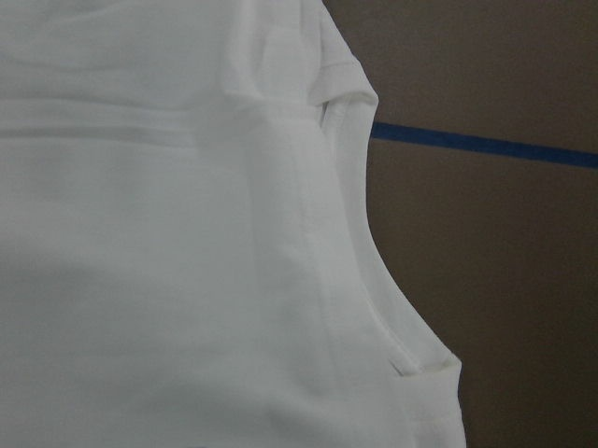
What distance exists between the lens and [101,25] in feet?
0.748

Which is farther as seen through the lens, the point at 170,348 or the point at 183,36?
the point at 183,36

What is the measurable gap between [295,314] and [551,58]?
238 millimetres

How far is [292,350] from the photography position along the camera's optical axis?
189 millimetres

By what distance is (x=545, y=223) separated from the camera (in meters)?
0.246

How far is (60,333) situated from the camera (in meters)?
0.185

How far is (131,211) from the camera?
0.205 meters

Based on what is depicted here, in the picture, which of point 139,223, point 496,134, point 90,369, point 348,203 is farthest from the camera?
point 496,134

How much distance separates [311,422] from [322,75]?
178 millimetres

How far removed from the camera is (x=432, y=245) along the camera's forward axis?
0.230m

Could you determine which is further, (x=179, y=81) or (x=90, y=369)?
(x=179, y=81)

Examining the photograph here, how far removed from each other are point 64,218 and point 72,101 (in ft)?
0.202

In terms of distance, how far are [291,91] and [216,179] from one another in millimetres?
66

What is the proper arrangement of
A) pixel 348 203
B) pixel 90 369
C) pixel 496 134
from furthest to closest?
pixel 496 134 > pixel 348 203 > pixel 90 369

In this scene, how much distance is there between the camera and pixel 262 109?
0.223 metres

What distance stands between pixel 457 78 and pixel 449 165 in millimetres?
58

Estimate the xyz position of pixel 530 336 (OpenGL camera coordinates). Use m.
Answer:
(0.121, -0.060, -0.226)

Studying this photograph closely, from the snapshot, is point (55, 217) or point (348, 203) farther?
point (348, 203)

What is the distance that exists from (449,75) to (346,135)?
0.081 metres

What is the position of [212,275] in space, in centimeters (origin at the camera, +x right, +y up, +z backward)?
(-4.1, -2.5, -20.1)

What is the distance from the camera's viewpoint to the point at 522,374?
0.220 m

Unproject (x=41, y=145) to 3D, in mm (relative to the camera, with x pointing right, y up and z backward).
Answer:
(-124, 37, -206)

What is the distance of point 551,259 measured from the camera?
240 mm
